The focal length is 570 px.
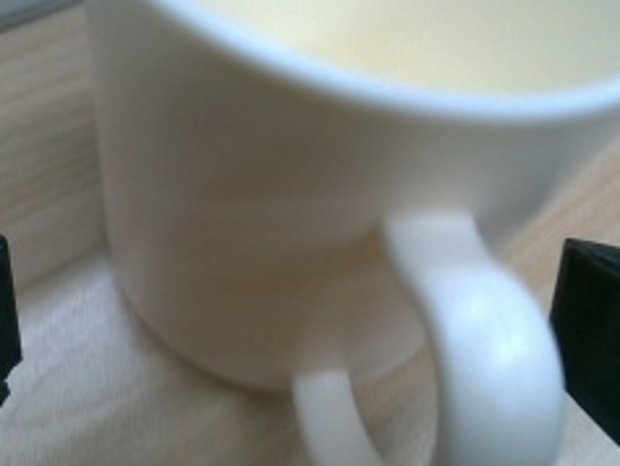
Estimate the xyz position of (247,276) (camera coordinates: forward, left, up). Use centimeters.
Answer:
(9.3, 1.1, -0.7)

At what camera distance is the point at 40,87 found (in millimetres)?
159

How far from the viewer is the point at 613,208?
184 mm

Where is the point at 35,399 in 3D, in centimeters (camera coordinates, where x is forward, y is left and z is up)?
(11.7, 6.0, -3.6)

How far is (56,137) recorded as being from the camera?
152mm

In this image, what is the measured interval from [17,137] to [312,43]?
0.296ft

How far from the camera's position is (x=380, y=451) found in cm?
13.1

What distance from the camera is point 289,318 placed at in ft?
0.334

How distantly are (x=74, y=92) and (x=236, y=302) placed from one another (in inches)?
3.91

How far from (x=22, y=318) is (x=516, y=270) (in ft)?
0.423

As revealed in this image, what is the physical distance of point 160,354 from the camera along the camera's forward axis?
128 millimetres

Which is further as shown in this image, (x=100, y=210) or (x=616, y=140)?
(x=616, y=140)

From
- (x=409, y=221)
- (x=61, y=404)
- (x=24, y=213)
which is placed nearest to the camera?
(x=409, y=221)

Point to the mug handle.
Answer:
(438, 394)

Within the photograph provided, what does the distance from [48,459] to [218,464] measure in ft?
0.117

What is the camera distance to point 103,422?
0.386 feet

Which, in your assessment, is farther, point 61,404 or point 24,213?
point 24,213

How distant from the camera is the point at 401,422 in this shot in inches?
5.31
